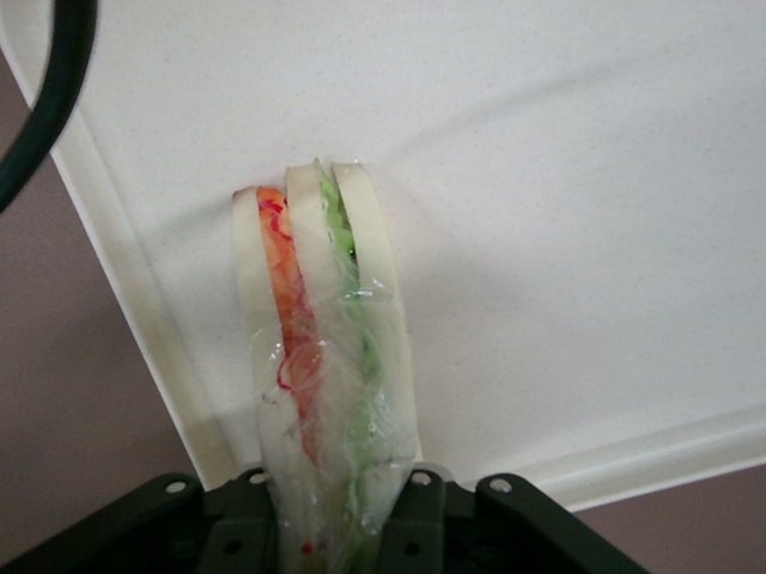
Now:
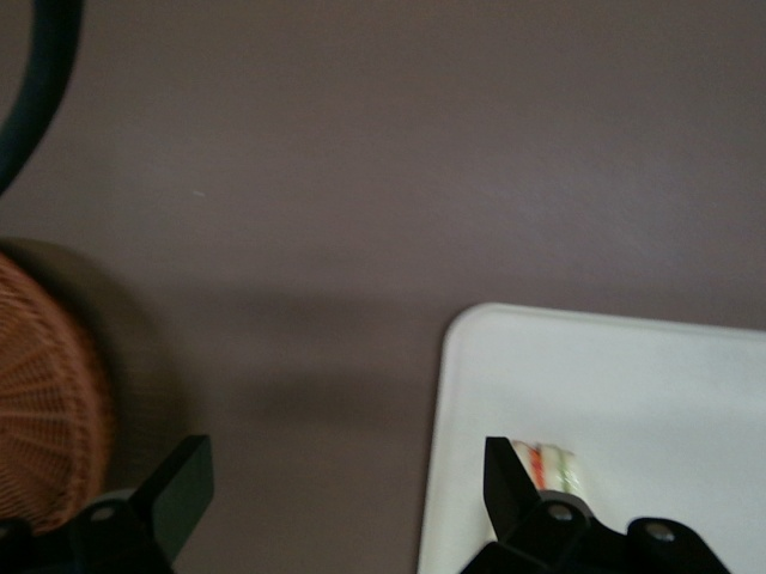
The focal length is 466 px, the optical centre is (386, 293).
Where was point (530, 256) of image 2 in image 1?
out of view
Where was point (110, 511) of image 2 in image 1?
on the gripper
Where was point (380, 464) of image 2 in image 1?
[69, 340]
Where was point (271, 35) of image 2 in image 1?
out of view
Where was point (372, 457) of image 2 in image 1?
[51, 334]
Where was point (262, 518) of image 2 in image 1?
out of view
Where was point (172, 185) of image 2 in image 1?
out of view
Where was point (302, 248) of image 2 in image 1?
out of view
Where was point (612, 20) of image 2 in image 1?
out of view
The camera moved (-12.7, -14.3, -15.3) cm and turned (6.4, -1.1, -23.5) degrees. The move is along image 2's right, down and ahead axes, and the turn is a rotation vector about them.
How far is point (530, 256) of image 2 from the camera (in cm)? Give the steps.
Match in image 1: out of view, so can't triangulate
Depth by eye ≈ 32.5 cm
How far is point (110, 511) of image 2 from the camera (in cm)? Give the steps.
Match in image 1: it moves with the camera, so can't triangulate
Depth by eye ≈ 10.4 cm
